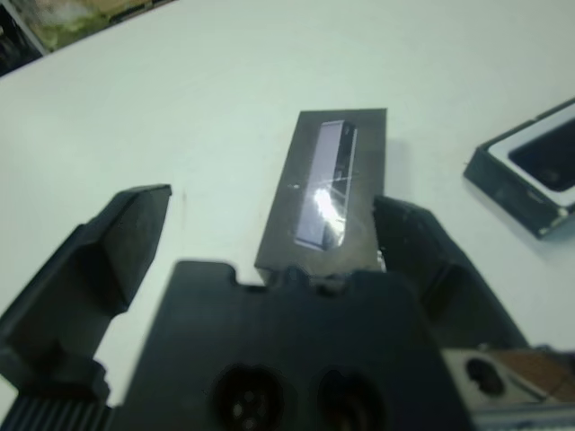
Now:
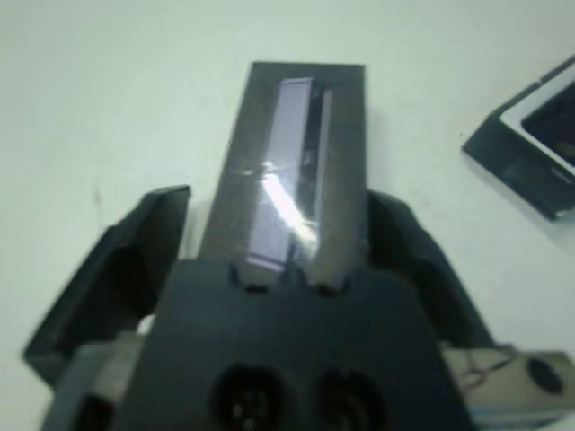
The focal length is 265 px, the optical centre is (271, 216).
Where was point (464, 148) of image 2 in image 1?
[464, 174]
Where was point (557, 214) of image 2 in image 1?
[540, 231]
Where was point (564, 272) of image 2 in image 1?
[545, 281]
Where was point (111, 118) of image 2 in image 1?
[198, 148]
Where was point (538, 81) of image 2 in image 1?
[533, 119]
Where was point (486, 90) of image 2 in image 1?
[497, 126]
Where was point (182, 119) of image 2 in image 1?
[244, 149]
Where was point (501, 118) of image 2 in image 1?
[489, 149]
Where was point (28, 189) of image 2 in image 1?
hidden
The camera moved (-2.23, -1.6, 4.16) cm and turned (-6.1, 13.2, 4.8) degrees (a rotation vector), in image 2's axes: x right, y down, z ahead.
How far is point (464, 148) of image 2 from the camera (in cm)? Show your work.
Same point in image 1: (464, 174)
Lens distortion: small
Without the rotation = (464, 174) rotated by (6.1, -13.2, -4.8) degrees = (381, 139)
Shift in x = 381 - 464 = -83 px
Pixels from centre = 381 - 271 = 110 px
Depth = (focal length * move right - pixels from centre * move ahead) / shift = (265 * (-2.23) - 110 * 4.16) / (-83) = (-590.95 - 457.6) / (-83) = -1048.55 / (-83) = 12.6 cm
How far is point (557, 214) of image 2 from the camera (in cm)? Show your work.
Same point in image 1: (540, 231)
Lens distortion: too large to triangulate
Estimated depth ~ 10.6 cm
